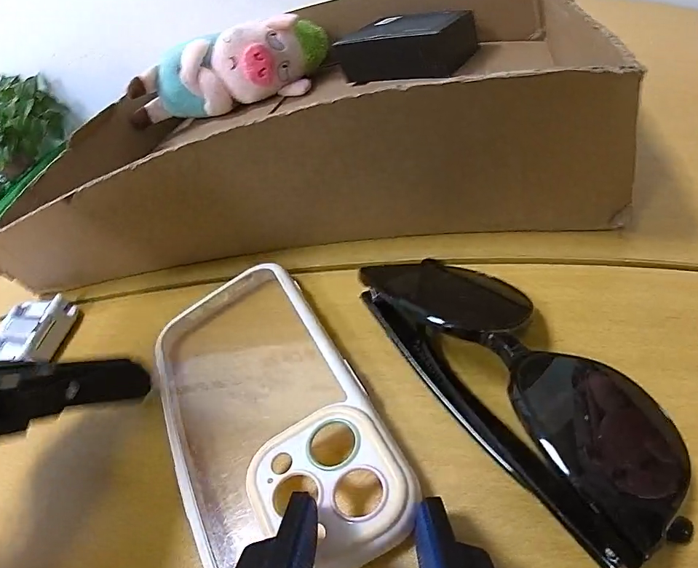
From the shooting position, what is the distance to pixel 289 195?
0.196 m

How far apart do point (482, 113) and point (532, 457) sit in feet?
0.375

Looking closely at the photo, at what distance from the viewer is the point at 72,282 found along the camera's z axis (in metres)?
0.290

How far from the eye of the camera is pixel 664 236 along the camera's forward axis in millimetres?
165

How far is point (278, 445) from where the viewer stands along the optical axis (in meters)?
0.136

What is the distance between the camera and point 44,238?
0.240 meters

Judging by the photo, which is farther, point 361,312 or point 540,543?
point 361,312

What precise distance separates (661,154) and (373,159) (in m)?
0.178

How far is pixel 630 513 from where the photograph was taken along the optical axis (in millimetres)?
82

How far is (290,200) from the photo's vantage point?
19.8 cm

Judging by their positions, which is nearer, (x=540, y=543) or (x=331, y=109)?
(x=540, y=543)

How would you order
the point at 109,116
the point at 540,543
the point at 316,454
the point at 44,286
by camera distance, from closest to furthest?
the point at 540,543, the point at 316,454, the point at 44,286, the point at 109,116

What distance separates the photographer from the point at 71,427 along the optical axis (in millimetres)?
197

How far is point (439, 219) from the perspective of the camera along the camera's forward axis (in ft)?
0.634

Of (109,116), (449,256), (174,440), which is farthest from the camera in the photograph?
(109,116)

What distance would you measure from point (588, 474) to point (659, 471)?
0.068 ft

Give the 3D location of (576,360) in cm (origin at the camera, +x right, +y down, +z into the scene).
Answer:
(6.6, 2.0, 11.8)

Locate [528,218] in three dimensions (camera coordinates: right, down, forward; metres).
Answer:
(0.076, -0.031, 0.181)

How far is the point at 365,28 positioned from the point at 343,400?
1.227 feet

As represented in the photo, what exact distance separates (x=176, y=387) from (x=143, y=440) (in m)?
0.028

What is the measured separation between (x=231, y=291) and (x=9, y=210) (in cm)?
27.3

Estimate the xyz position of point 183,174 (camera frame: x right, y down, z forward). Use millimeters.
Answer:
(-74, -52, 190)

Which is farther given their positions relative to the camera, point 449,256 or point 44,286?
point 44,286
